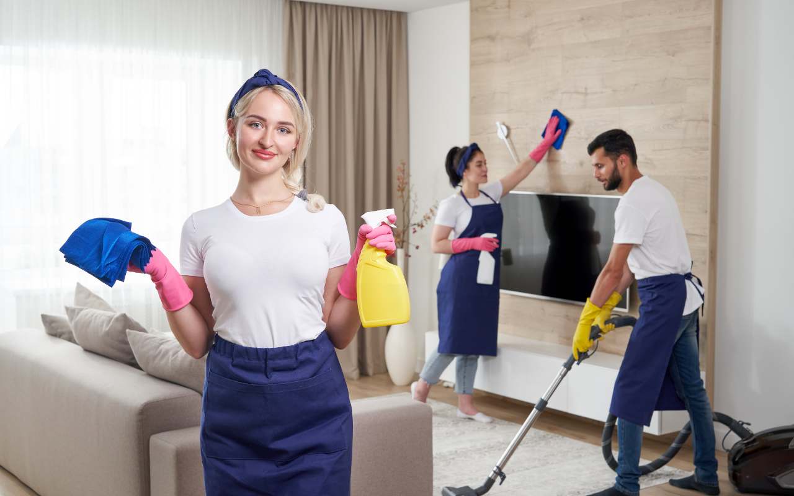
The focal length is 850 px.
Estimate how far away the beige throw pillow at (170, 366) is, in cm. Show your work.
Edges: (127, 339), (205, 369)
Physical size ≈ 28.6 cm
Apparent size = sqrt((205 - 127)^2 + (369 - 339)^2) = 84 px
Distance from the camera = focal length * physical size / apparent size = 850 * 28.6 / 84 = 289.4 cm
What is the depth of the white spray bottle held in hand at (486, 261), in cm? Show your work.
Edges: (489, 233), (485, 284)
Physical size ≈ 29.5 cm
Apparent size = sqrt((489 - 485)^2 + (284 - 233)^2) = 51 px
Distance from the camera = focal length * physical size / apparent size = 850 * 29.5 / 51 = 491.7 cm
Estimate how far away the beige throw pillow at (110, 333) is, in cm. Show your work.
Edges: (66, 307), (145, 331)
Physical size ≈ 32.0 cm
Apparent size = sqrt((145 - 66)^2 + (331 - 307)^2) = 83 px
Distance from the camera = focal length * physical size / apparent size = 850 * 32.0 / 83 = 327.7 cm
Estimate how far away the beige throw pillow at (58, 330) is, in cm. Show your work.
Edges: (41, 313), (76, 343)
Physical size ≈ 20.6 cm
Apparent size = sqrt((76 - 41)^2 + (343 - 313)^2) = 46 px
Distance from the camera = focal length * physical size / apparent size = 850 * 20.6 / 46 = 380.7 cm
